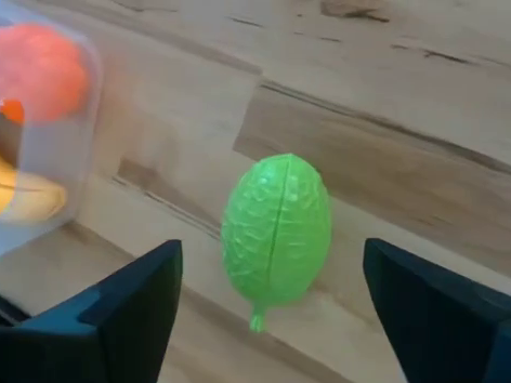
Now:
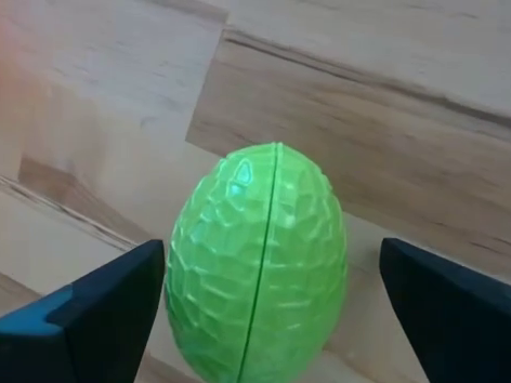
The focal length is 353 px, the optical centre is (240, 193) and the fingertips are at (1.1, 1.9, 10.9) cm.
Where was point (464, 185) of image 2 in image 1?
[411, 181]
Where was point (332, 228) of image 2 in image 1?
[319, 203]
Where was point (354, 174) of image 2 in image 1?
[340, 172]
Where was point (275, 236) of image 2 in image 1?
[285, 205]
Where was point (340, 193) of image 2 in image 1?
[331, 184]
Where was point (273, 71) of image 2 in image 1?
[291, 107]
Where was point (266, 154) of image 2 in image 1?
[282, 160]
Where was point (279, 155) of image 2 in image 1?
[290, 161]
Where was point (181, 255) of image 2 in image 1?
[231, 216]
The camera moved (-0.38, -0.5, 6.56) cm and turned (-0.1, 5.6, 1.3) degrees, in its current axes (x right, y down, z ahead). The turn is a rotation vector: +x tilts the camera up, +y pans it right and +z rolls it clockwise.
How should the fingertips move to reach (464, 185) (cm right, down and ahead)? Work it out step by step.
In image 1: (411, 181)
Lens distortion: small
Corrected for the turn = (411, 181) rotated by (0.1, -5.6, -1.3) degrees = (370, 178)
Disparity in x = 370 - 464 = -94 px
Pixels from centre = 370 - 240 = 130 px
Depth = (focal length * move right - pixels from centre * move ahead) / disparity = (353 * (-0.38) - 130 * 6.56) / (-94) = (-134.14 - 852.8) / (-94) = -986.94 / (-94) = 10.5 cm
Right of the camera = (x - centre x) * depth / focal length = (464 - 240) * 10.5 / 353 = 6.7 cm
Down from the camera = (y - centre y) * depth / focal length = (185 - 193) * 10.5 / 353 = -0.2 cm
From the fingertips = (right, down, depth) - fingertips = (6.7, -0.2, 10.5) - (1.1, 1.9, 10.9) = (5.6, -2.1, -0.4) cm
Would the fingertips close on that exact spot? no
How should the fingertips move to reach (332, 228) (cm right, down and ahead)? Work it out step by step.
In image 1: (319, 203)
Lens distortion: small
Corrected for the turn = (319, 203) rotated by (0.1, -5.6, -1.3) degrees = (284, 201)
Disparity in x = 284 - 332 = -48 px
Pixels from centre = 284 - 240 = 44 px
Depth = (focal length * move right - pixels from centre * move ahead) / disparity = (353 * (-0.38) - 44 * 6.56) / (-48) = (-134.14 - 288.64) / (-48) = -422.78 / (-48) = 8.8 cm
Right of the camera = (x - centre x) * depth / focal length = (332 - 240) * 8.8 / 353 = 2.3 cm
Down from the camera = (y - centre y) * depth / focal length = (228 - 193) * 8.8 / 353 = 0.9 cm
From the fingertips = (right, down, depth) - fingertips = (2.3, 0.9, 8.8) - (1.1, 1.9, 10.9) = (1.2, -1.0, -2.1) cm
Would the fingertips close on that exact spot? maybe
